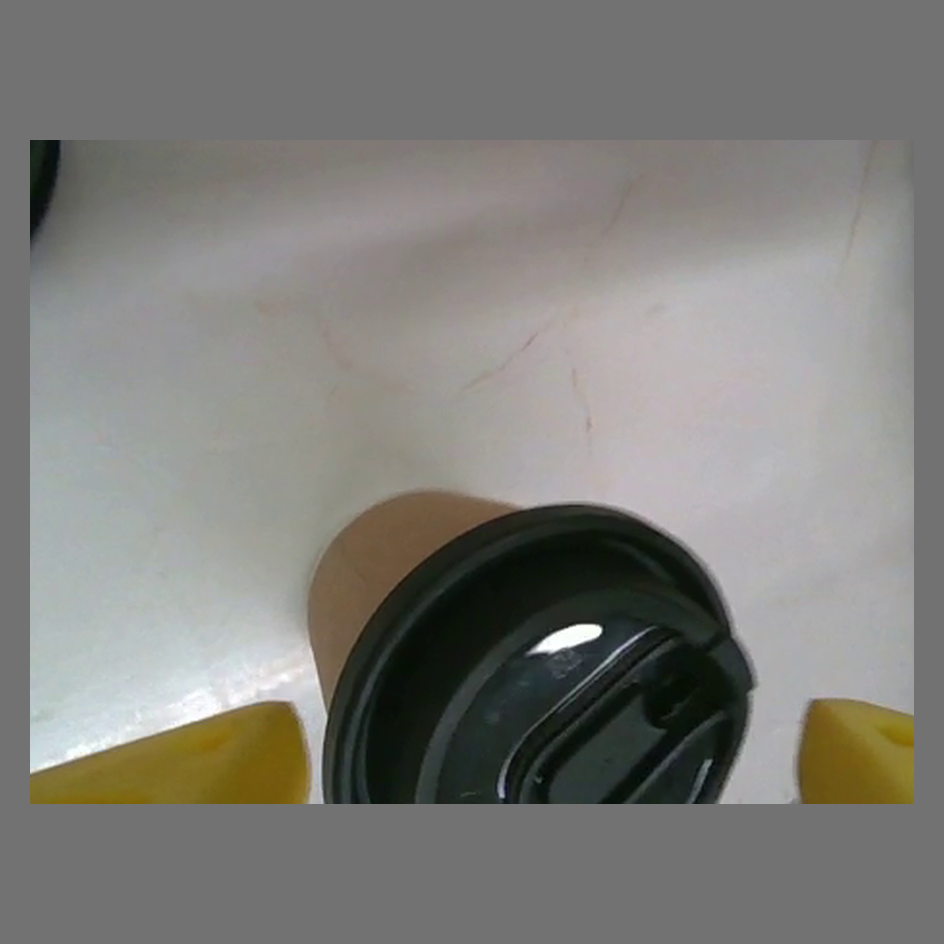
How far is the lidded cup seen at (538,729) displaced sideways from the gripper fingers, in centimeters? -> left 0.2 centimetres
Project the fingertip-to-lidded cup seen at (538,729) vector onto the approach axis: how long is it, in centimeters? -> 2.9 centimetres
